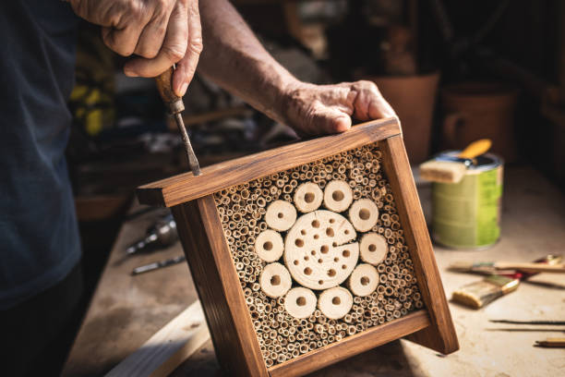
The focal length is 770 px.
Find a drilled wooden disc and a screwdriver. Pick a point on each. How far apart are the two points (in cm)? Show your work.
Drilled wooden disc: at (320, 249), depth ≈ 92.2 cm
Screwdriver: at (176, 113), depth ≈ 88.6 cm
Offset across the image ≈ 23.1 cm
Depth offset = 92.2 − 88.6 = 3.6 cm
Straight-line distance = √(offset across the image² + depth offset²) = √(23.1² + 3.6²) = 23.4 cm
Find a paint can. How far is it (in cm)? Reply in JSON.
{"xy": [469, 205], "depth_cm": 118.9}
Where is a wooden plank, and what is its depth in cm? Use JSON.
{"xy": [260, 164], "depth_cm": 86.3}
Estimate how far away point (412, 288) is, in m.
0.946
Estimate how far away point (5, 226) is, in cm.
106.3
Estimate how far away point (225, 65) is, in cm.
108.5
